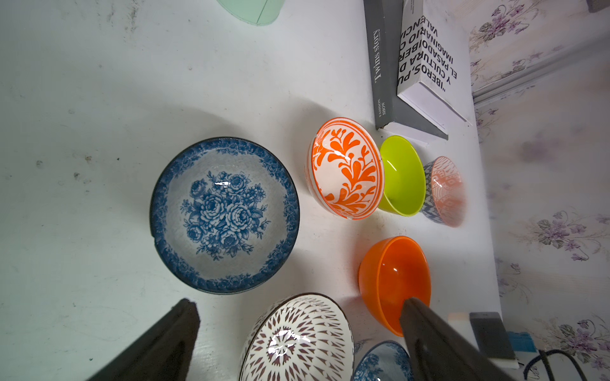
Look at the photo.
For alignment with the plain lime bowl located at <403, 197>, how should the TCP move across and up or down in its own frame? right by 16.5 centimetres, then down by 8.2 centimetres
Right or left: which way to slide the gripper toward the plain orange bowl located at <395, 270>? right
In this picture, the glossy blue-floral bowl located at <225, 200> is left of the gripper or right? left
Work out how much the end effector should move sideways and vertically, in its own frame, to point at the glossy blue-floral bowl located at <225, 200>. left by 7.7 centimetres, then down by 2.1 centimetres
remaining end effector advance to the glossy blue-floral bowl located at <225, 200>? 12.6 centimetres
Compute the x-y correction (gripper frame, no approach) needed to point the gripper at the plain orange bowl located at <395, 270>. right by 13.8 centimetres, then down by 15.7 centimetres
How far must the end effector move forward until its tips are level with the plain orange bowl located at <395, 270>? 16.8 centimetres
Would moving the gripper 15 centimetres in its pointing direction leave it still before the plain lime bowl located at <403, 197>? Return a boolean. true
